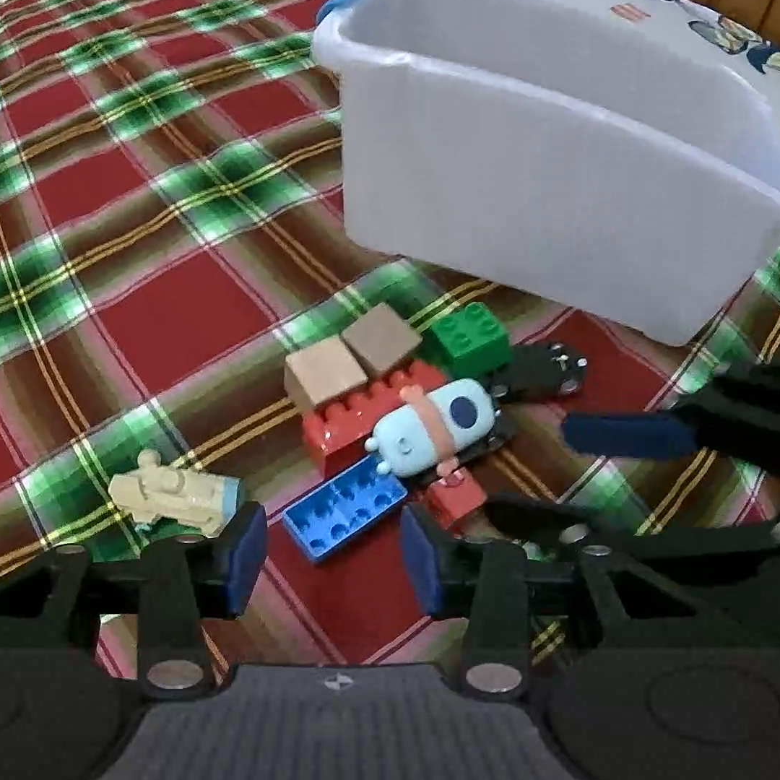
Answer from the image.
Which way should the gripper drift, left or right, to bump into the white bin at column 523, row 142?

right

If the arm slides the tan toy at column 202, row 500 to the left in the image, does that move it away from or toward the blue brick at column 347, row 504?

away from

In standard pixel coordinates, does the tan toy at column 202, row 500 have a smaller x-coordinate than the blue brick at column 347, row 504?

yes

